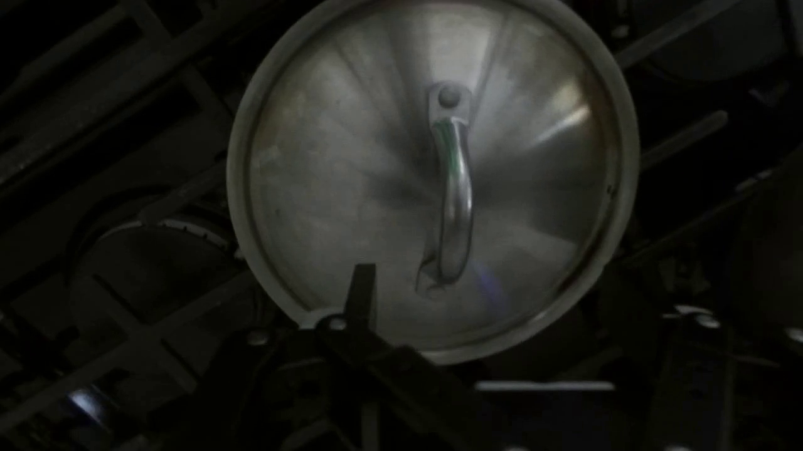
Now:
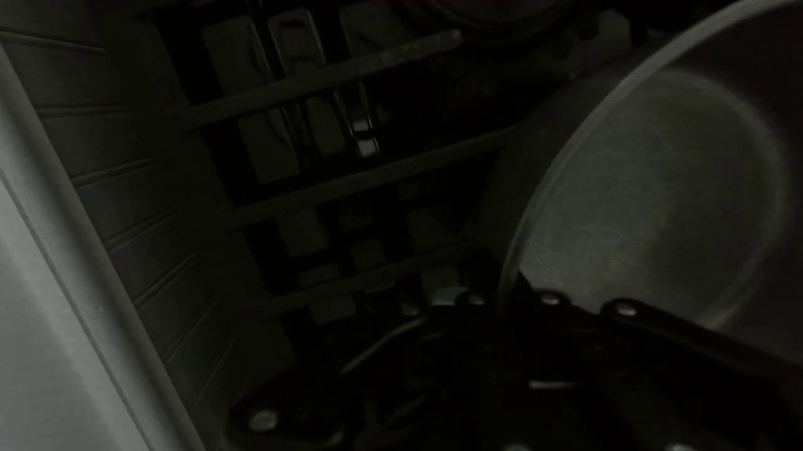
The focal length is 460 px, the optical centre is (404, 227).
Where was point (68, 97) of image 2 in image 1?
out of view
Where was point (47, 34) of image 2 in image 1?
out of view
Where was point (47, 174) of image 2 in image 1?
out of view
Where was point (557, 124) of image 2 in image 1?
moved
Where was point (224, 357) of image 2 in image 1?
out of view
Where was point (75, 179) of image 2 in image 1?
out of view
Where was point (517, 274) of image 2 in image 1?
on the gripper
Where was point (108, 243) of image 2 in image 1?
out of view
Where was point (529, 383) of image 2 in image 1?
on the gripper
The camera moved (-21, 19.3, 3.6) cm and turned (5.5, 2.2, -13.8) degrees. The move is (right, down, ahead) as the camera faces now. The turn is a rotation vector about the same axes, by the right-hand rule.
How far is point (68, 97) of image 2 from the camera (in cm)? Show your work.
Same point in image 1: out of view, so can't triangulate
Depth by eye ≈ 29.9 cm
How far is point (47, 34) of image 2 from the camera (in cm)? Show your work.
Same point in image 1: out of view, so can't triangulate
Depth by eye ≈ 29.5 cm
